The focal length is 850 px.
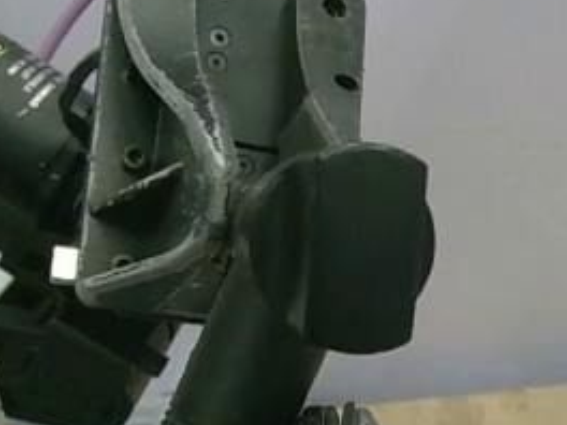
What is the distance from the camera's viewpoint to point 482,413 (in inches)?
27.76

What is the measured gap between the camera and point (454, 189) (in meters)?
0.675

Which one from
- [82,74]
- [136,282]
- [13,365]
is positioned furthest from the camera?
[13,365]

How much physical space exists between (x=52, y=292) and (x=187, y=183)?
0.164m

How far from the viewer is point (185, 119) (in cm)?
18.6

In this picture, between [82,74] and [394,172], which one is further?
[82,74]

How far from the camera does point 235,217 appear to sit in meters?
0.158

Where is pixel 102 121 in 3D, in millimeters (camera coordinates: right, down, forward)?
(-48, -24, 234)

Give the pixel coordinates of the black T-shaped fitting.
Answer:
[288, 320]

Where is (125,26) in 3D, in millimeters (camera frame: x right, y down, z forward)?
(-40, -47, 226)

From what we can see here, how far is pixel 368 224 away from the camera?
0.108 m

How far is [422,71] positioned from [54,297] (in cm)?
37.5

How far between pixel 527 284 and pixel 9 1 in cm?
45.8

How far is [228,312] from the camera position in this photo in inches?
5.43

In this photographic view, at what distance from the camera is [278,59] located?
0.256 metres

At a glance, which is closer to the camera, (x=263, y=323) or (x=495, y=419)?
(x=263, y=323)

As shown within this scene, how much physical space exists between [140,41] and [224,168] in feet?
0.224

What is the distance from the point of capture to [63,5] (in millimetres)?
634
